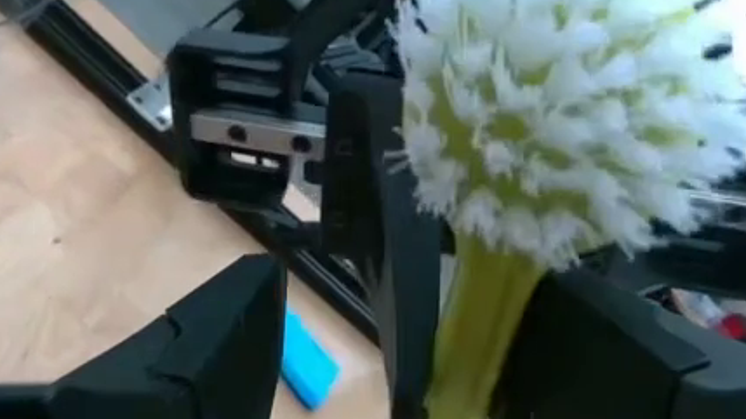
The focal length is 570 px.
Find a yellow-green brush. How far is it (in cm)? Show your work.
Location: (578, 120)
Edges: (419, 182), (713, 183)
Size in the image = √((713 − 419)² + (183 − 182)²) = 294 px
Real size ≈ 3.2 cm
Depth = focal length × real size ÷ size in the image = 570 × 3.2 ÷ 294 = 6.2 cm
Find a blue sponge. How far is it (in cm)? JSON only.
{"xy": [312, 371], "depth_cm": 50.2}
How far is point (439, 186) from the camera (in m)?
0.068
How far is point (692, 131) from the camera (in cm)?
5.9
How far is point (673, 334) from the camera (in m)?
0.066
